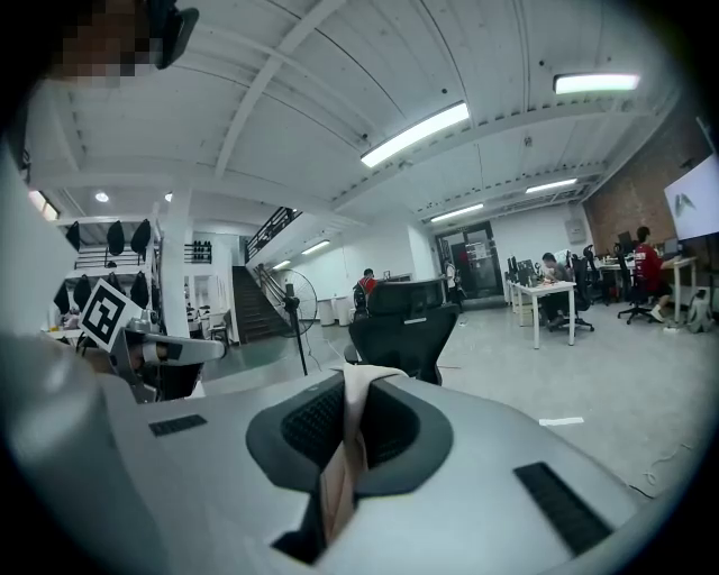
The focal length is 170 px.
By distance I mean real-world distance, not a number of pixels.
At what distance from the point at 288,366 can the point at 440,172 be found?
3.968 metres

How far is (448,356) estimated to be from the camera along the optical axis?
6.914 ft

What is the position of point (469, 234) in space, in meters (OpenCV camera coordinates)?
(3.449, -1.597, 4.582)

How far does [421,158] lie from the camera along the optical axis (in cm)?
196.5

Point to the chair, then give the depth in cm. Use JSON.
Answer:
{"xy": [404, 326], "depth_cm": 72.1}

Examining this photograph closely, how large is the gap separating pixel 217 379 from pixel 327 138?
3.314 m

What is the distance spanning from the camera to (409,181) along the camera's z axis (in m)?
2.759

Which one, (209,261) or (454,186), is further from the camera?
(209,261)

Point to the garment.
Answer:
(343,449)

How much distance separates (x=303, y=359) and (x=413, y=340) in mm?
1613

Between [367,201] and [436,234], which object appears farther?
[436,234]

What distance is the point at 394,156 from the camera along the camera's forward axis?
82.32 inches

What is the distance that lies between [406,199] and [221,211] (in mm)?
5831

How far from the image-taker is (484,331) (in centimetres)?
261.7

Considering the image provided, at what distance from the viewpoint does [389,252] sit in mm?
3839

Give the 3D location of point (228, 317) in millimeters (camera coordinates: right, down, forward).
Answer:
(-2880, 708, 3220)

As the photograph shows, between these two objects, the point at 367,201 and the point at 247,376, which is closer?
the point at 247,376

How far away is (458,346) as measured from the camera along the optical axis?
235.5 cm

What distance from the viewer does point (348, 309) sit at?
14.287ft
